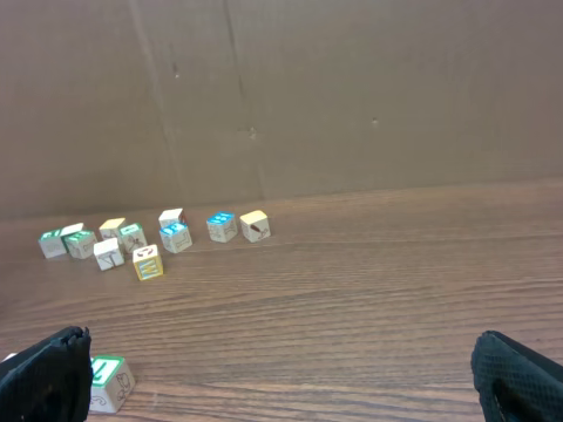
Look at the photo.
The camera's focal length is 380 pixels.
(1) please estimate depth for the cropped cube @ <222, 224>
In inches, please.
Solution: ~20.8 in.
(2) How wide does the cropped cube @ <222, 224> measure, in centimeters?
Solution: ~4.1 cm.
